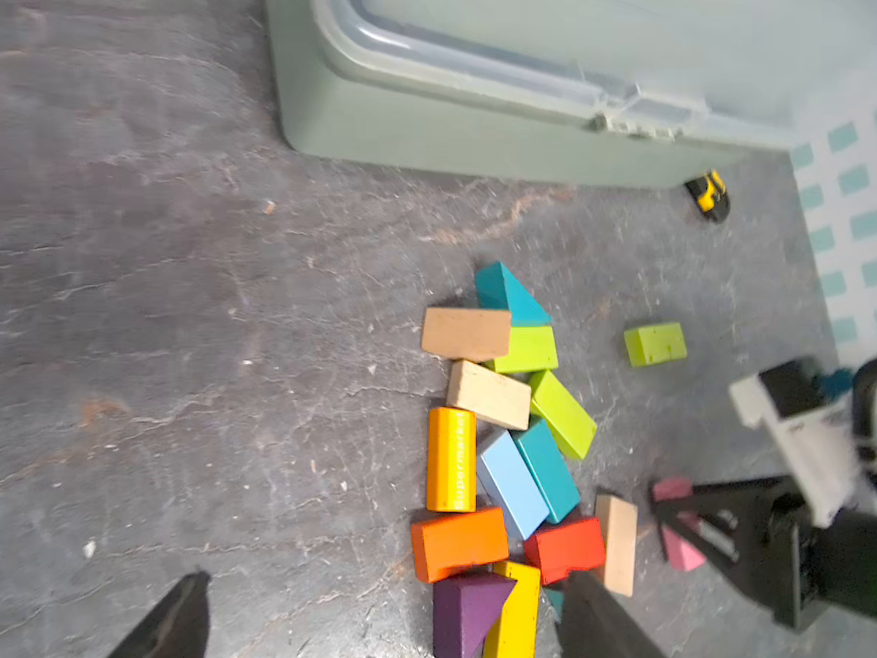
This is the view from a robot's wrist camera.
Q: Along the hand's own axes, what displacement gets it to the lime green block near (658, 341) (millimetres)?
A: Right by 235 millimeters, down by 109 millimeters, forward by 308 millimeters
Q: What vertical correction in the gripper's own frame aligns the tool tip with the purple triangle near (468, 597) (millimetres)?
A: Down by 160 millimeters
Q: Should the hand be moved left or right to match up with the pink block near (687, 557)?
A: Right
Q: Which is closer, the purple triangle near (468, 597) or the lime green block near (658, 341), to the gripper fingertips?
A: The purple triangle
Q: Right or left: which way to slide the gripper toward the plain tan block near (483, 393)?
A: Right
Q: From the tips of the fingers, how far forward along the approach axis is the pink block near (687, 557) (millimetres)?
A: 206 millimeters
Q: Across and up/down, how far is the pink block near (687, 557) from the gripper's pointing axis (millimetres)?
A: Right by 239 millimeters, down by 236 millimeters
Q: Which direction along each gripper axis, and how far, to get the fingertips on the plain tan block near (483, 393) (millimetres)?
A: Right by 66 millimeters, down by 94 millimeters, forward by 210 millimeters
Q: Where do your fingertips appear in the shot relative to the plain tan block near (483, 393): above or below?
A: Below
